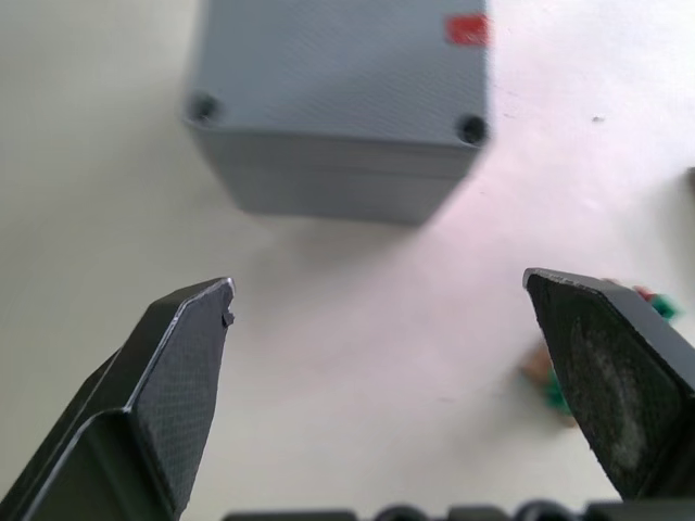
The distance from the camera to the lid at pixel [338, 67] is 101 mm.
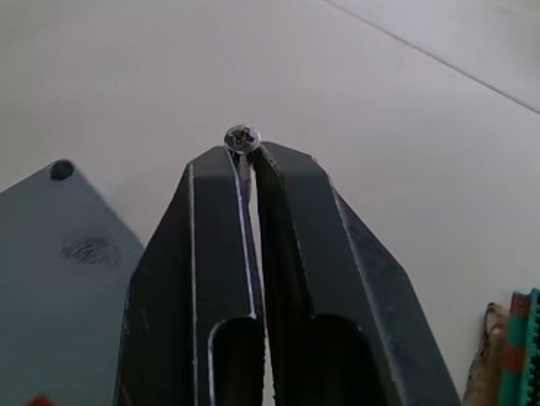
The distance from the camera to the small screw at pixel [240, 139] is 97 mm.
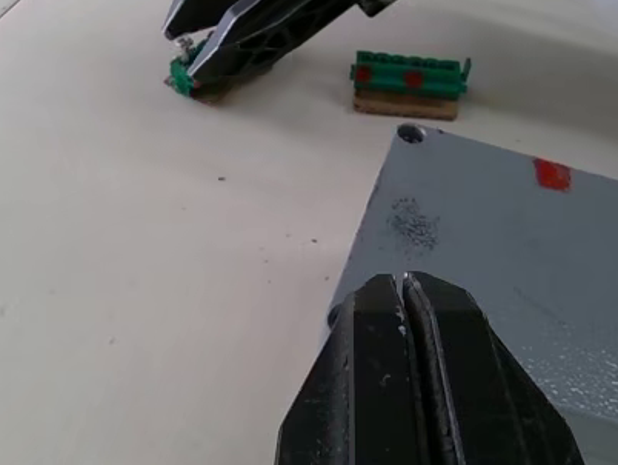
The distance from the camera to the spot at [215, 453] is 166 mm.
